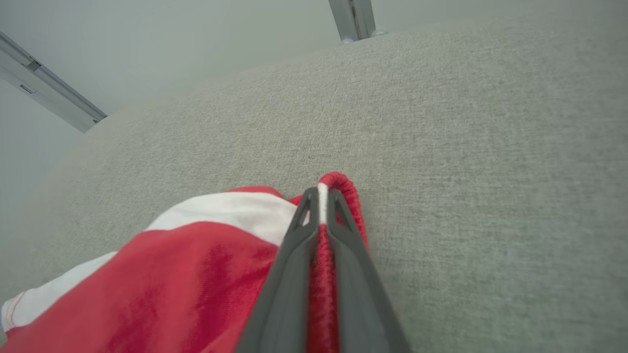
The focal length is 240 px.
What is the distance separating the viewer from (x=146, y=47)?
0.631 m

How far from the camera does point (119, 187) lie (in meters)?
0.229

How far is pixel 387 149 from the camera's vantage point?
5.32 inches

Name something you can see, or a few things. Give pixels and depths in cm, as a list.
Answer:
- metal post (353, 20): 48.7 cm

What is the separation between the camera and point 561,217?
8.8 cm

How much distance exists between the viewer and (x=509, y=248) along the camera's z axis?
0.089 metres

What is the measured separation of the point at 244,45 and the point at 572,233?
2.116ft

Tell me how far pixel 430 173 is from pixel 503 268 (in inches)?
1.91

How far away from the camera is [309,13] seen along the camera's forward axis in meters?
0.488

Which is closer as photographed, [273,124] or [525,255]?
[525,255]

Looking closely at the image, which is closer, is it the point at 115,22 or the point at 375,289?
the point at 375,289

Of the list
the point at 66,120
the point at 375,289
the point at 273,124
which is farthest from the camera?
the point at 66,120

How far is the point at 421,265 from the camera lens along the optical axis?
0.097m

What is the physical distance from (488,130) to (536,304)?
3.13 inches

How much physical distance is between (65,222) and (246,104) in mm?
223

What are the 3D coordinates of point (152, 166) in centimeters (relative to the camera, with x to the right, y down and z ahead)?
(-15.2, -0.8, 22.7)

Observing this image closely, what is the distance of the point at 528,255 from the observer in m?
0.085

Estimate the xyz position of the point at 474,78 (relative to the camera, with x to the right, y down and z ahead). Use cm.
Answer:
(9.8, -5.9, 14.5)
